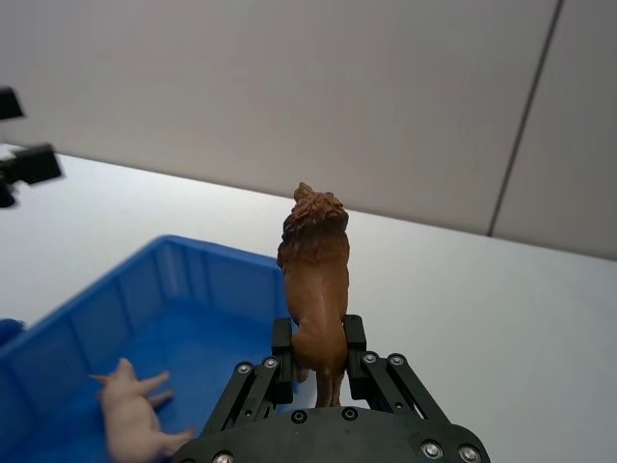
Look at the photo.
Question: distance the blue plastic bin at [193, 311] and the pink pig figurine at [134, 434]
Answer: roughly 14.6 centimetres

